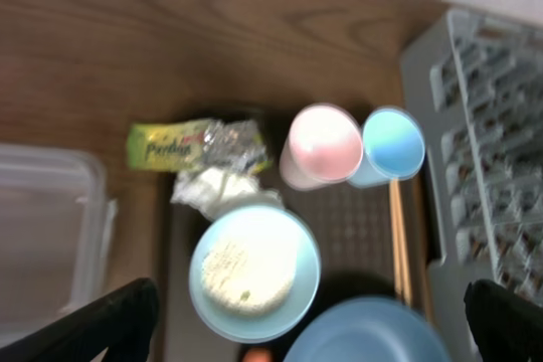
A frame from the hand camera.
the pink cup near x=320, y=161 grasp width:
7.7 cm
the bowl near x=255, y=222 width across:
11.8 cm
the bowl near x=255, y=222 depth estimate:
32.2 cm
distance the pink cup near x=320, y=161 to the bowl near x=255, y=222:
9.2 cm
